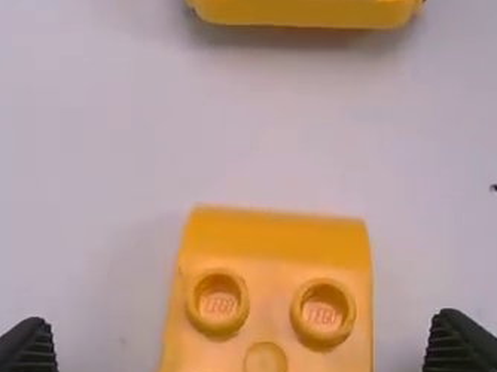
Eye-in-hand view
[request] I want to know the distance between the gripper fingertips and the studded block. Reply in plain English.
[reply] approx 13 millimeters
